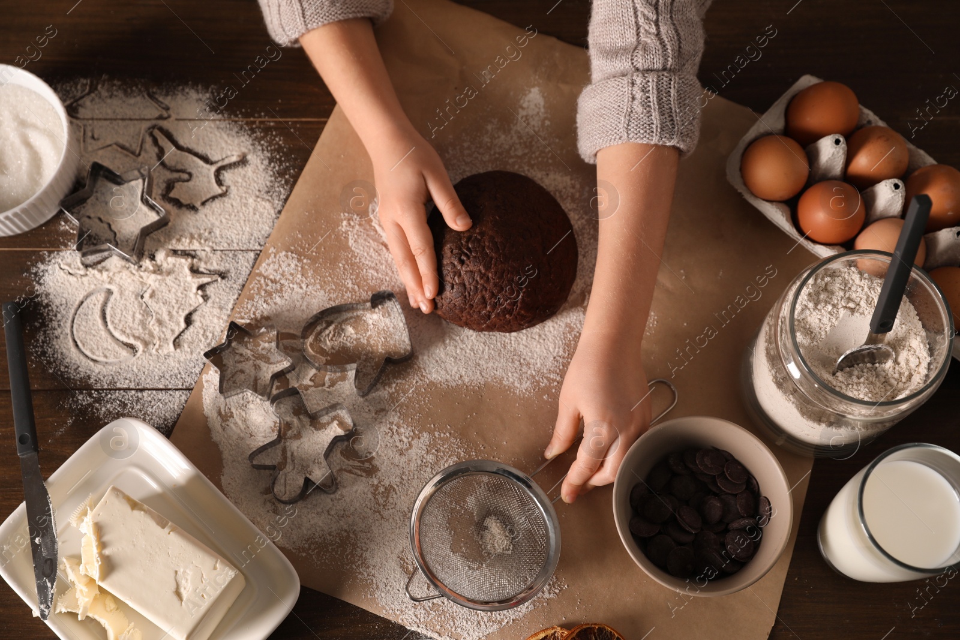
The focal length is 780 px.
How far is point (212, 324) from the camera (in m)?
0.592
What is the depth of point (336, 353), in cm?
58.8
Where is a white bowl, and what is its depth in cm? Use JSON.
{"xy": [746, 456], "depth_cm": 50.5}
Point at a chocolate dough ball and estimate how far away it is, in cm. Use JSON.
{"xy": [504, 255], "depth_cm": 54.6}
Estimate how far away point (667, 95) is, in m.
0.542
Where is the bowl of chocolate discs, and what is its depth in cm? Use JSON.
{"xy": [702, 505], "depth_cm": 50.7}
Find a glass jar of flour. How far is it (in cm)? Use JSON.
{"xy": [824, 337], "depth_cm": 48.9}
